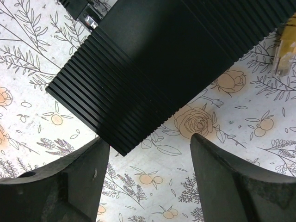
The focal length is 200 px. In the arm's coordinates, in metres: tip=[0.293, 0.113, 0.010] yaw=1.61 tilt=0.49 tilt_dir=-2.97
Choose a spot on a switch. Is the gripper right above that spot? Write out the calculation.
Switch: pixel (175, 60)
Going straight down, the gripper lands at: (150, 132)
Offset right in the picture ≈ 0.015 m
Offset up in the picture ≈ 0.059 m
Picture right, in the arm's axes = (cos(yaw), sin(yaw)) = (cos(1.61), sin(1.61)) = (-0.039, 0.999)
Picture up, in the arm's axes = (-sin(yaw), cos(yaw)) = (-0.999, -0.039)
Move = offset right · picture right + offset up · picture up = 0.015 · (-0.039, 0.999) + 0.059 · (-0.999, -0.039) = (-0.060, 0.013) m
Goal = tip + move = (0.293, 0.113) + (-0.060, 0.013) = (0.233, 0.126) m
Length of the move = √((-0.060)² + 0.013²) = 0.061 m
Lined up (within 0.02 m)? 0.061 ≥ 0.02, so no
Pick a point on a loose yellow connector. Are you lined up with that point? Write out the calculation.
Loose yellow connector: pixel (290, 41)
Going straight down, the gripper lands at: (150, 132)
Offset right in the picture ≈ 0.083 m
Offset up in the picture ≈ 0.068 m
Picture right, in the arm's axes = (cos(yaw), sin(yaw)) = (cos(1.61), sin(1.61)) = (-0.039, 0.999)
Picture up, in the arm's axes = (-sin(yaw), cos(yaw)) = (-0.999, -0.039)
Move = offset right · picture right + offset up · picture up = 0.083 · (-0.039, 0.999) + 0.068 · (-0.999, -0.039) = (-0.071, 0.080) m
Goal = tip + move = (0.293, 0.113) + (-0.071, 0.080) = (0.222, 0.193) m
Length of the move = √((-0.071)² + 0.080²) = 0.107 m
Lined up (within 0.02 m)? 0.107 ≥ 0.02, so no
